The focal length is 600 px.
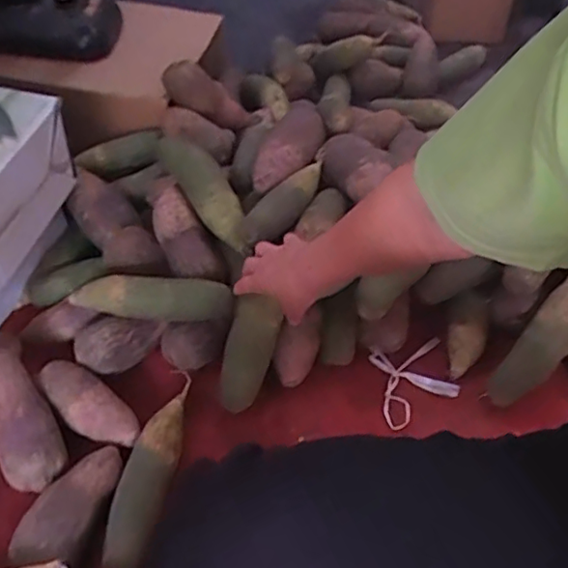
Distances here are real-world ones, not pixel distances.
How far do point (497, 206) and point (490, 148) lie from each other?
35 millimetres

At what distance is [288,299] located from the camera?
628 millimetres

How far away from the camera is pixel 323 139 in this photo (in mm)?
937

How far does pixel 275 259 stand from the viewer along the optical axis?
676mm

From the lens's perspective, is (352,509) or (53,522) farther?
(53,522)

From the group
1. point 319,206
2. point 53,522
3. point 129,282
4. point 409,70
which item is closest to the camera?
point 53,522

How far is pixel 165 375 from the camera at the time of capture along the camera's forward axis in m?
0.84

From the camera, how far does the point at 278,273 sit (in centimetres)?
64.0

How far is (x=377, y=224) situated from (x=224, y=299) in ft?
1.10

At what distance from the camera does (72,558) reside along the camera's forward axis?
60.0 centimetres

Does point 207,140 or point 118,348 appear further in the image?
point 207,140

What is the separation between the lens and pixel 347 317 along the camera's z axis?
0.80 m

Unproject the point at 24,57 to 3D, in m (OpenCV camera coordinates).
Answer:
(-0.459, -0.401, 1.056)

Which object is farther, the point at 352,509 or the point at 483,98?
the point at 483,98

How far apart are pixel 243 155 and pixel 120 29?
41.5cm

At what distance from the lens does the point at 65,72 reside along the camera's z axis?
1020 millimetres

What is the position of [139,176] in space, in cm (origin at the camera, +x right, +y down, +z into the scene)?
(-23.7, -17.7, 98.0)

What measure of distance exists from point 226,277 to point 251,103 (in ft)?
1.95

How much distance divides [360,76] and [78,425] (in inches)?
36.35

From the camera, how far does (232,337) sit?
0.75 m

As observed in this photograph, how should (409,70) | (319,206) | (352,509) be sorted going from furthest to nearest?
(409,70)
(319,206)
(352,509)

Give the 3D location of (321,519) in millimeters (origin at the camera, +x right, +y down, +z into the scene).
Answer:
(17, 107, 270)

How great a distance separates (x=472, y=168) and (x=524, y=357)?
472mm
